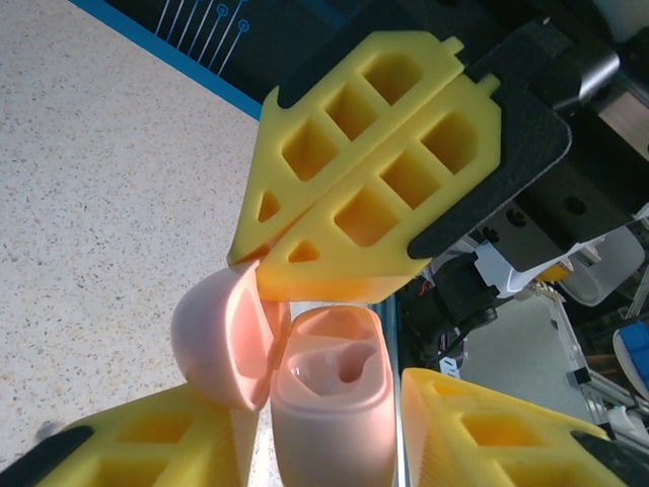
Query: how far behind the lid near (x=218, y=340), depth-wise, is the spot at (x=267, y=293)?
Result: About 0.023 metres
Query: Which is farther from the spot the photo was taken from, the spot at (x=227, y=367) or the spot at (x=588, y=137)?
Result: The spot at (x=588, y=137)
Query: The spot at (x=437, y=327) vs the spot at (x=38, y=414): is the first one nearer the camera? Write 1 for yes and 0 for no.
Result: 0
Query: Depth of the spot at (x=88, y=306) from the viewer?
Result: About 0.335 metres
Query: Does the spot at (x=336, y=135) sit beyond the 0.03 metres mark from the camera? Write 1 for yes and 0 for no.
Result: 1
